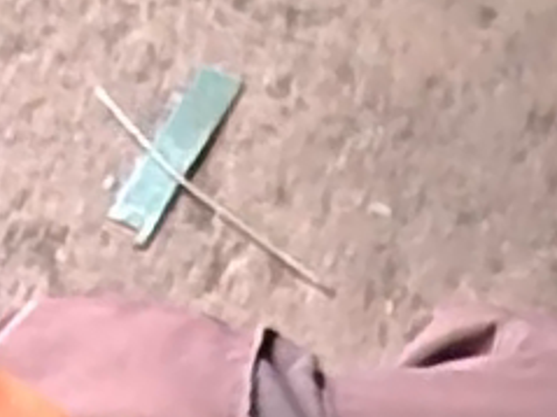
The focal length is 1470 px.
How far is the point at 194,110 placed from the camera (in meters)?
0.970

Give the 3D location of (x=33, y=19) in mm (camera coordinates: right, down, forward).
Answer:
(-168, -130, 1015)

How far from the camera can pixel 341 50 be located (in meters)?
0.997

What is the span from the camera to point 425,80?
38.68 inches

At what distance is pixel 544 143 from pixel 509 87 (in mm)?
49

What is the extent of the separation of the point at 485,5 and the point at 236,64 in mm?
177

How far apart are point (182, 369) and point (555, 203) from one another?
22.12 inches

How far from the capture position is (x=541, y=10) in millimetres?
1018

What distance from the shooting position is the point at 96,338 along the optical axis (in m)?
0.442

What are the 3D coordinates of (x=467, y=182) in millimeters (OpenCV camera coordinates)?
(123, -17, 955)

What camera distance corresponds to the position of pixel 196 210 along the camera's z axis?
93.8 centimetres

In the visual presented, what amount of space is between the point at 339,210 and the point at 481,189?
0.095 meters

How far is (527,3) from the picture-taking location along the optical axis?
1021mm

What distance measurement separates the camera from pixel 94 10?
1.015m

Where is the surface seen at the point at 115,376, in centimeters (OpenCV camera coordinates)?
(-4.8, 4.9, 42.7)

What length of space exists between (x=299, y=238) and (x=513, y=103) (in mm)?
174

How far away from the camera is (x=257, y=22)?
1.010 meters
